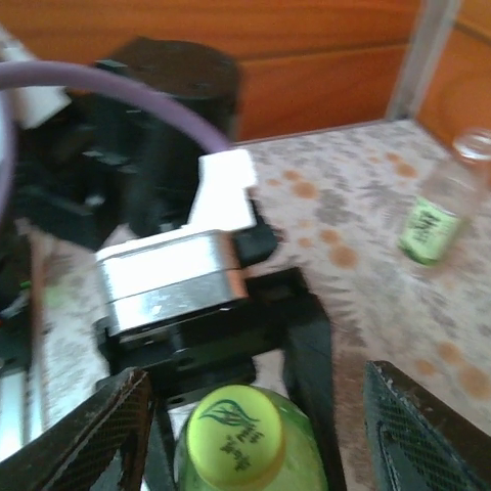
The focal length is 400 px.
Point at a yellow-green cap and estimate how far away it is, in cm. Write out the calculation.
Location: (235, 440)
Opposite edges: (186, 438), (283, 438)
Apparent size = 283 - 186 = 97 px
True size ≈ 2.9 cm
Distance from the camera = focal length × true size / apparent size = 400 × 2.9 / 97 = 12.0 cm
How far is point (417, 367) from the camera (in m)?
0.443
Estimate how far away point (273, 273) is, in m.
0.190
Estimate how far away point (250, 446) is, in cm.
11.5
